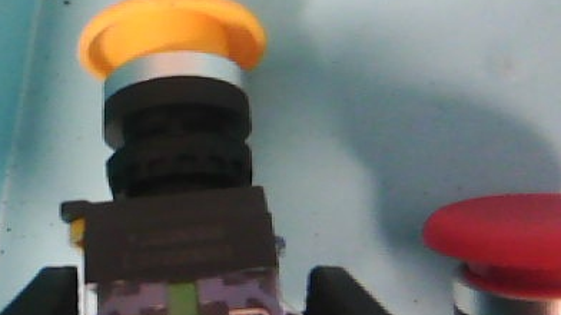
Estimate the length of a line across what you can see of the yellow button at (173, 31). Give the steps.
Real size ≈ 3.9 cm
Opposite edges: (80, 37), (260, 26)
Size in the image = √((260 − 80)² + (37 − 26)²) = 180 px
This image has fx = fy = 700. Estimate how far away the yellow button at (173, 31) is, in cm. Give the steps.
Distance from the camera = focal length × real size / size in the image = 700 × 3.9 / 180 = 15.2 cm
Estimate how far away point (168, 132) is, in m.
0.136
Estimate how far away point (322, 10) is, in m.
0.164
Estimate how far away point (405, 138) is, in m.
0.161
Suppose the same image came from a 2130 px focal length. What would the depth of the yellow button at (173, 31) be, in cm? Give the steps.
Distance from the camera = focal length × real size / size in the image = 2130 × 3.9 / 180 = 46.1 cm
